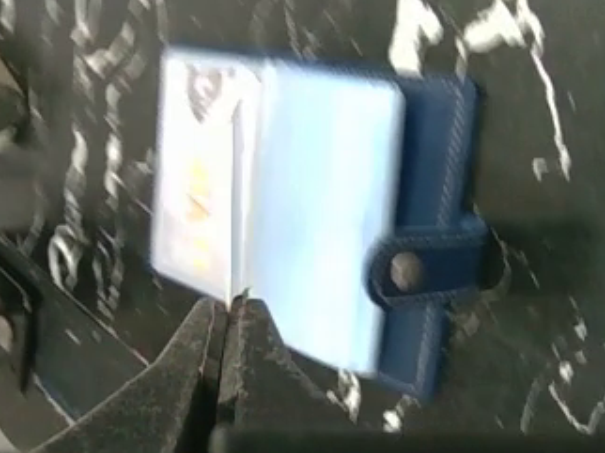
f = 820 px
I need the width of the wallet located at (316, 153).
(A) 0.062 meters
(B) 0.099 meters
B

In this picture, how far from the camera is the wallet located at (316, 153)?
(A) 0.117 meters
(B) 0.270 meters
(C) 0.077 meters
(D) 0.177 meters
B

